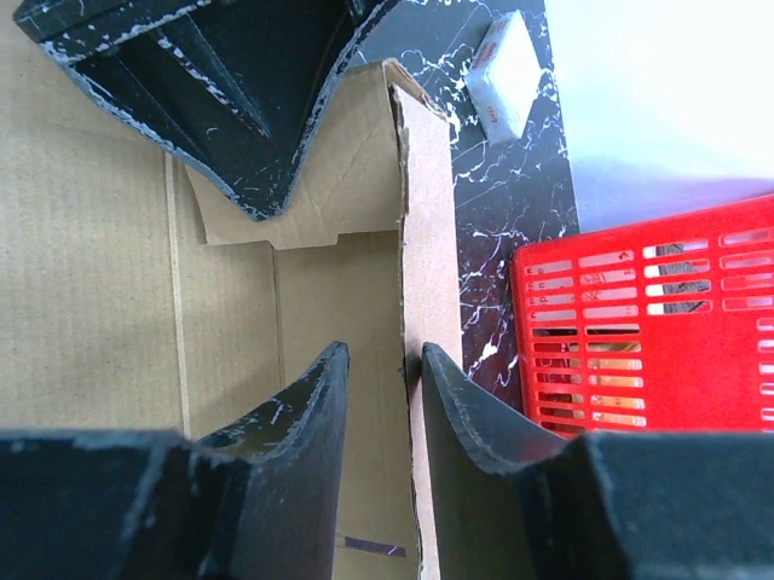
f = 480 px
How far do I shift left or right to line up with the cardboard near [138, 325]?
left by 0.090 m
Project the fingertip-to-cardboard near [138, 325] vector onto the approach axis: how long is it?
~0.021 m
